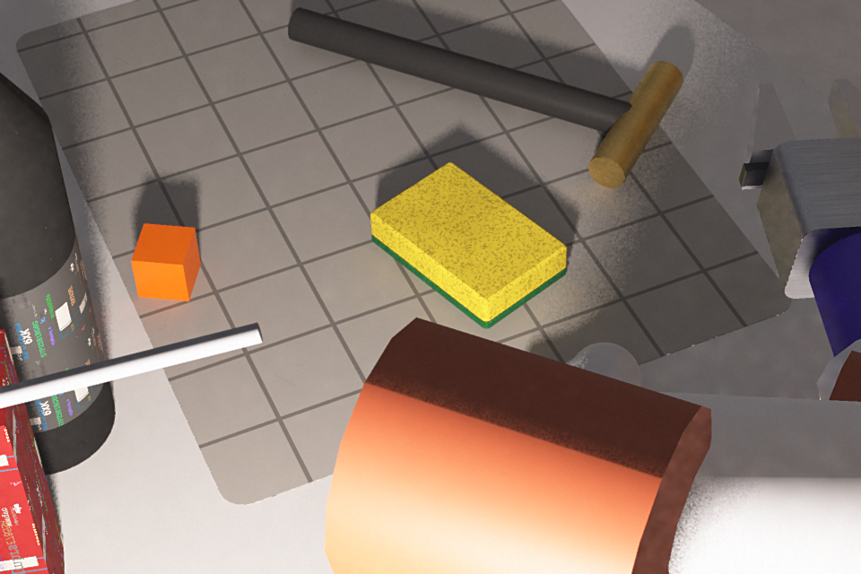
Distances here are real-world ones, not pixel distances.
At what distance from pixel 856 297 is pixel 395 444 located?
0.344m

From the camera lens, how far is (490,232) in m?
1.284

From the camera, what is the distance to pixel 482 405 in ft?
2.329

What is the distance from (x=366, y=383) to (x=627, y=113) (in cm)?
68.0

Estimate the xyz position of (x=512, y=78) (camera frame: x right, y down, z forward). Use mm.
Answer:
(58, -147, 1392)

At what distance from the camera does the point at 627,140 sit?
4.407ft

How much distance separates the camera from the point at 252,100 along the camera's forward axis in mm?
1423

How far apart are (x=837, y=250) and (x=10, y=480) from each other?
1.422 feet

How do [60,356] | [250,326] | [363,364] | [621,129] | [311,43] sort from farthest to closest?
[311,43] > [621,129] > [363,364] > [60,356] > [250,326]

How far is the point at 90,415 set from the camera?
118.1cm

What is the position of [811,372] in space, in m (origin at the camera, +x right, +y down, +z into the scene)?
(0.237, 0.053, 1.230)

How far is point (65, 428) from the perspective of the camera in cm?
117.0

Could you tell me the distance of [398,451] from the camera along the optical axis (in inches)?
27.87

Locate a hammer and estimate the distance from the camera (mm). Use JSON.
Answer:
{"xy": [510, 86], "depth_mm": 1391}

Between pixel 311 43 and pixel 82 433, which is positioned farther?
pixel 311 43

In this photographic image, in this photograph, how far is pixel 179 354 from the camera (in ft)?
2.048

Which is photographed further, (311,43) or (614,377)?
(311,43)

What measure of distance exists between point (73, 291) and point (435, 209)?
28.0 cm
